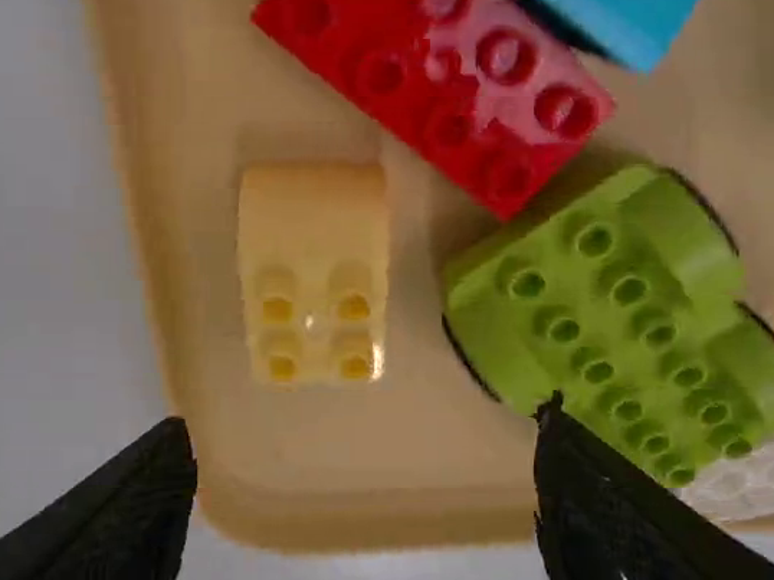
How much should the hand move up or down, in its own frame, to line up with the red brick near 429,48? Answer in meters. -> 0.06 meters up
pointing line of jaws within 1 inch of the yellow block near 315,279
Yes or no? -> yes
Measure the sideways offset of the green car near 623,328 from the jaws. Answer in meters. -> 0.06 meters to the right
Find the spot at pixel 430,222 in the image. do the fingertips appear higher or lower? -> lower
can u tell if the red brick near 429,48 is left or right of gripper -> right
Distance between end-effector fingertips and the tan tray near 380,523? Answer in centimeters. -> 11 centimeters
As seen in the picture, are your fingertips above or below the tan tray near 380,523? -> above
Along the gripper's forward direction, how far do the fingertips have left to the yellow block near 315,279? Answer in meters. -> 0.04 meters
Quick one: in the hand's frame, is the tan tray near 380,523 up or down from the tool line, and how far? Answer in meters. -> 0.09 meters down
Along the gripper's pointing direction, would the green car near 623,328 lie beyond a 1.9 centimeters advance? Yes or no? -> yes
